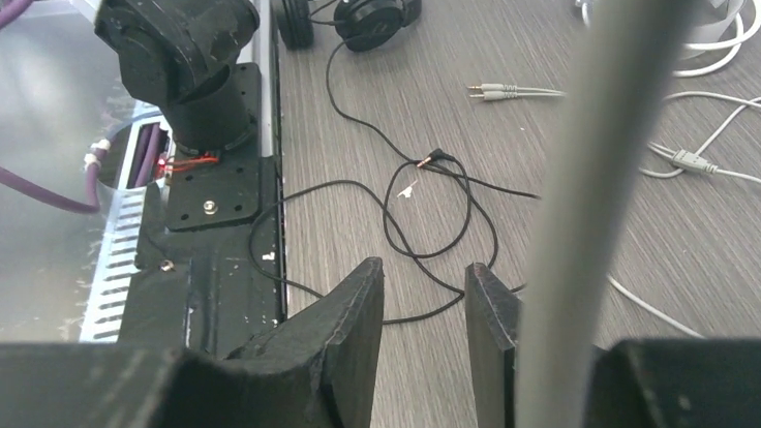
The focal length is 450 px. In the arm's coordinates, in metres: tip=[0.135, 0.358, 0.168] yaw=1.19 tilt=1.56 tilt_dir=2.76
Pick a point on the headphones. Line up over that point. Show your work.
Headphones: pixel (379, 7)
Spot straight below the gripper: (419, 408)
Gap right in the image ≈ -0.042 m
Gap up in the image ≈ 0.345 m
Image right, in the arm's axes = (cos(yaw), sin(yaw)) = (cos(1.19), sin(1.19)) = (0.372, 0.928)
Image up, in the arm's axes = (-sin(yaw), cos(yaw)) = (-0.928, 0.372)
Move = gap right * image right + gap up * image up = -0.042 * (0.372, 0.928) + 0.345 * (-0.928, 0.372) = (-0.336, 0.089) m
Target = tip + move = (0.135, 0.358) + (-0.336, 0.089) = (-0.201, 0.447) m
Length of the move = sqrt((-0.336)^2 + 0.089^2) = 0.348 m
Lined up already (within 0.02 m)? 0.348 >= 0.02, so no
